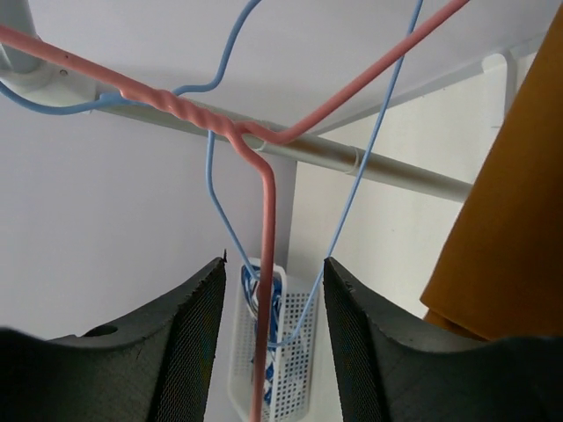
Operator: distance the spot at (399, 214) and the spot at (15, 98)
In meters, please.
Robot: Around 0.512 meters, point to point.
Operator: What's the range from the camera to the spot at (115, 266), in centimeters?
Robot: The depth is 75.8 centimeters.
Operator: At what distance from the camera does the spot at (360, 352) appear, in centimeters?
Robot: Approximately 8.5 centimeters.
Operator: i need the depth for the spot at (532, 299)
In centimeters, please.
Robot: Depth: 14.1 centimeters.
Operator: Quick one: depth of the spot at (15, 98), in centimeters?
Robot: Around 15.6 centimeters.
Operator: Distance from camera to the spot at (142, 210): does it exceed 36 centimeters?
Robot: yes
